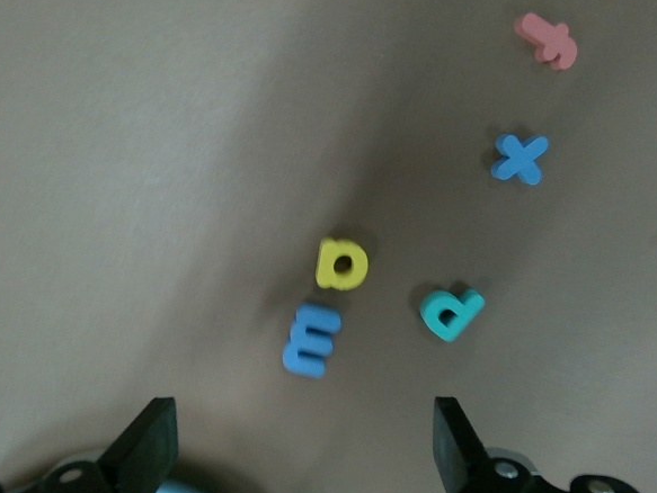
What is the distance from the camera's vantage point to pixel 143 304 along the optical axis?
0.22 m

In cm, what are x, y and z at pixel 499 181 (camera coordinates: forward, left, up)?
(22.6, -8.9, 3.4)

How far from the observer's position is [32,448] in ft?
0.77

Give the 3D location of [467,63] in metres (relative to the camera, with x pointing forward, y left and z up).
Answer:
(0.209, -0.067, 0.089)

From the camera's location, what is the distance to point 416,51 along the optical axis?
20.5 centimetres

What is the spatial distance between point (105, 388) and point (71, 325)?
3.8 centimetres

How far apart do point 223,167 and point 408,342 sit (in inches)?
5.34

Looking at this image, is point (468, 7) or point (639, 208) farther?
point (639, 208)

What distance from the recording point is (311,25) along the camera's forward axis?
7.77 inches

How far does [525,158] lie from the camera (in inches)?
8.61

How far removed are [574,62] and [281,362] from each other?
0.22 metres

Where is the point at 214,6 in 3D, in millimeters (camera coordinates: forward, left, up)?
(191, 50, 106)

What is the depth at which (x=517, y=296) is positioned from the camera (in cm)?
24.3

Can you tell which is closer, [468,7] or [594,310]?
[468,7]

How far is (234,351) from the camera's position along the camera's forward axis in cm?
23.3

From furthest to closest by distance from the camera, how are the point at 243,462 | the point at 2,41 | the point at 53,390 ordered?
the point at 243,462 > the point at 53,390 > the point at 2,41

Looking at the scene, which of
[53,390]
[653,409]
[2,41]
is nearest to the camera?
[2,41]

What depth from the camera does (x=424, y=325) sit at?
24.1cm

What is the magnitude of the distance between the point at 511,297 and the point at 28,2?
27.0cm

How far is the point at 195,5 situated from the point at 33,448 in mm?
240

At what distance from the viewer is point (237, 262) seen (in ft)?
0.72

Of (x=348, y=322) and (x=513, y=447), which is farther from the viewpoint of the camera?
(x=513, y=447)

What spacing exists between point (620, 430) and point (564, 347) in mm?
76
